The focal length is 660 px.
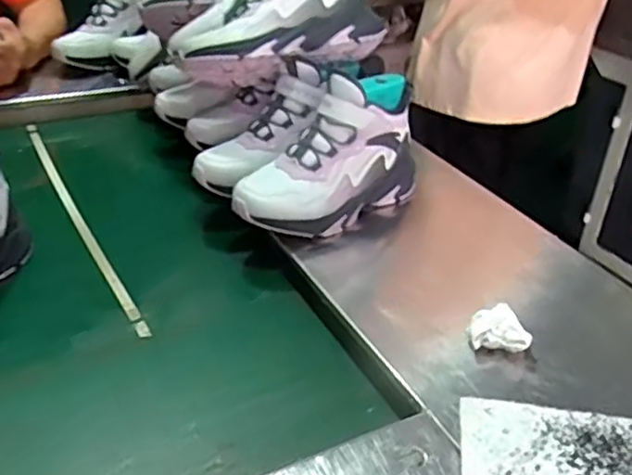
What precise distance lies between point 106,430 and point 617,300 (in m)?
0.492

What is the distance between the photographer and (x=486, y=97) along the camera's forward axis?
1.136 metres

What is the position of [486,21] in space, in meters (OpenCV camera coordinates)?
(0.275, -0.346, 1.067)

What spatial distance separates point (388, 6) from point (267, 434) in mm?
1267

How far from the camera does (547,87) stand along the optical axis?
115.3 centimetres

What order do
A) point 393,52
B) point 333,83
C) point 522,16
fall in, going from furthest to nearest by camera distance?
point 393,52, point 522,16, point 333,83

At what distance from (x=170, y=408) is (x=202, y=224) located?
0.309 metres

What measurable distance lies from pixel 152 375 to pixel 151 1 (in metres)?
0.538

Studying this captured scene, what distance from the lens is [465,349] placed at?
23.20 inches

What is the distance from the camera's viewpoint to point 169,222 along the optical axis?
0.813 m

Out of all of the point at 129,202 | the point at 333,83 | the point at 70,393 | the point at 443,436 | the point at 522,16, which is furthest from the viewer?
the point at 522,16

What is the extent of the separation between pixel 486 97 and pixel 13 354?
0.852 metres

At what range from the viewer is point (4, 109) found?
3.409ft

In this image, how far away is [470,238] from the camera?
762 mm

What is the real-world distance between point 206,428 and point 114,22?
82.8 centimetres

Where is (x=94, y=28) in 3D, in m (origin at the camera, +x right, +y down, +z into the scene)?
(-0.376, -0.354, 1.124)

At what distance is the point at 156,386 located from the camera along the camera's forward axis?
0.578 meters

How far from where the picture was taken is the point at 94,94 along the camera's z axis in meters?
1.097

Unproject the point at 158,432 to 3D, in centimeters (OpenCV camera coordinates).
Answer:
(-12.7, 15.7, 53.3)

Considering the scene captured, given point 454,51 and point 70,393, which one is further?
point 454,51

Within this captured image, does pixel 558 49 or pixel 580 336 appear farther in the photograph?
pixel 558 49

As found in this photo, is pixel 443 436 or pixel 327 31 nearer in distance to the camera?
pixel 443 436

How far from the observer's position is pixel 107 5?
1126 mm
